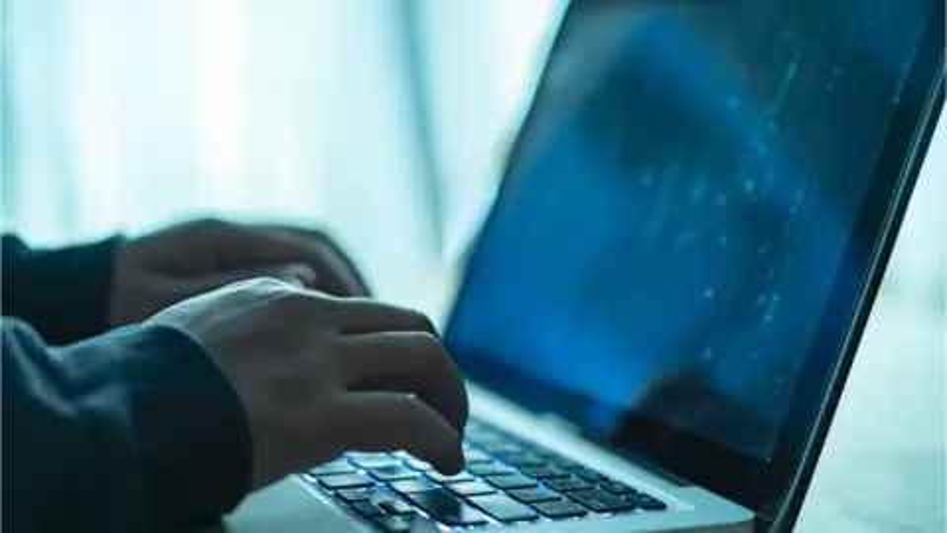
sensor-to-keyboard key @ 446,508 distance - 23.8 inches.
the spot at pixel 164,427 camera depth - 21.0 inches.
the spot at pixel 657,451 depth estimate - 26.8 inches.
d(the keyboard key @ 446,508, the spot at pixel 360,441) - 1.9 inches.
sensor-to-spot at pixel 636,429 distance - 27.5 inches.
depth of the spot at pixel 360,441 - 22.5 inches.
